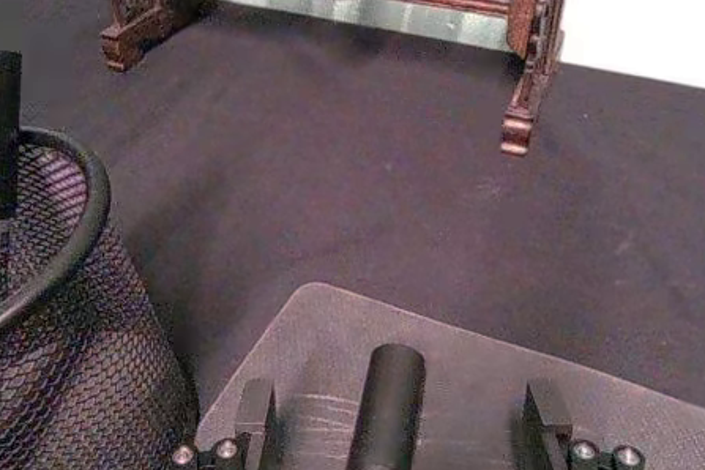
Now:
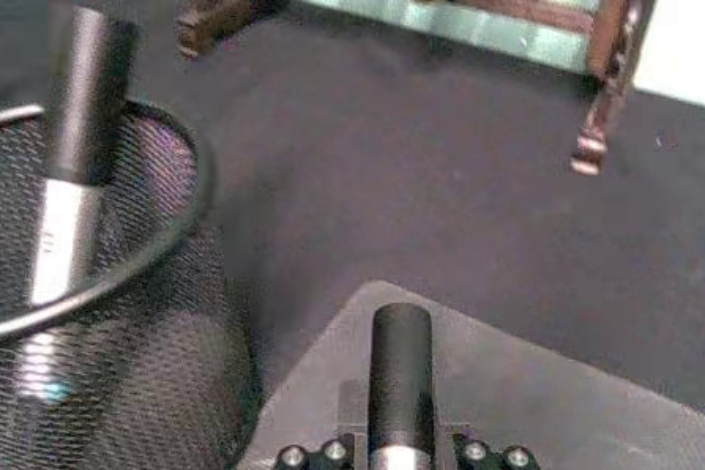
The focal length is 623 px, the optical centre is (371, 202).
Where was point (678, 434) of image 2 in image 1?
[607, 404]
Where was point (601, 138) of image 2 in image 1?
[526, 117]
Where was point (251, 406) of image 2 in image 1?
[188, 420]
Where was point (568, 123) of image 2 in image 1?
[497, 104]
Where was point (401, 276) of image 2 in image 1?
[335, 275]
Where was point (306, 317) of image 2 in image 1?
[242, 326]
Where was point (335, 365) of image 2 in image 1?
[271, 370]
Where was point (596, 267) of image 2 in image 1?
[526, 247]
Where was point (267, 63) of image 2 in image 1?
[195, 70]
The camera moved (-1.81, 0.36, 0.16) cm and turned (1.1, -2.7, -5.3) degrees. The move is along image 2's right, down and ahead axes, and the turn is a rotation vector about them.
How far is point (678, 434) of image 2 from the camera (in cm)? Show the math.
Same point in image 1: (607, 404)
Lens distortion: small
Without the rotation = (607, 404) rotated by (-1.1, 2.7, 5.3) degrees = (622, 444)
Disparity in x = 622 − 678 = -56 px
Pixels from centre = 622 − 371 = 251 px
Depth = (focal length × move right − pixels from centre × move ahead) ÷ disparity = (623 × (-1.81) − 251 × 0.16) ÷ (-56) = (-1127.63 − 40.16) ÷ (-56) = -1167.79 ÷ (-56) = 20.9 cm
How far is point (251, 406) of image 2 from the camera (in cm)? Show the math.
Same point in image 1: (188, 420)
Lens distortion: small
Without the rotation = (188, 420) rotated by (-1.1, 2.7, 5.3) degrees = (199, 414)
Disparity in x = 199 − 251 = -52 px
Pixels from centre = 199 − 371 = -172 px
Depth = (focal length × move right − pixels from centre × move ahead) ÷ disparity = (623 × (-1.81) − (-172) × 0.16) ÷ (-52) = (-1127.63 − (-27.52)) ÷ (-52) = -1100.11 ÷ (-52) = 21.2 cm
